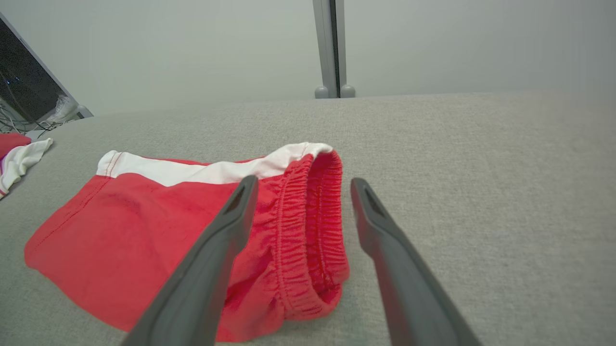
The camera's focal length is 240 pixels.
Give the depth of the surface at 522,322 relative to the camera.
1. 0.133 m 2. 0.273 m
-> 1
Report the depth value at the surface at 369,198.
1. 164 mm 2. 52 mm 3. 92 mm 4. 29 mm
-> 3
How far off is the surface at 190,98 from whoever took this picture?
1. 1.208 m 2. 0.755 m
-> 2
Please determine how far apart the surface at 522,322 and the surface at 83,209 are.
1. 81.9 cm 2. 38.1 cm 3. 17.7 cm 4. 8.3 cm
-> 2
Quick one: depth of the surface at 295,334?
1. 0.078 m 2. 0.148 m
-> 2
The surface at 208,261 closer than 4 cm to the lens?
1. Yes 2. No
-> 2
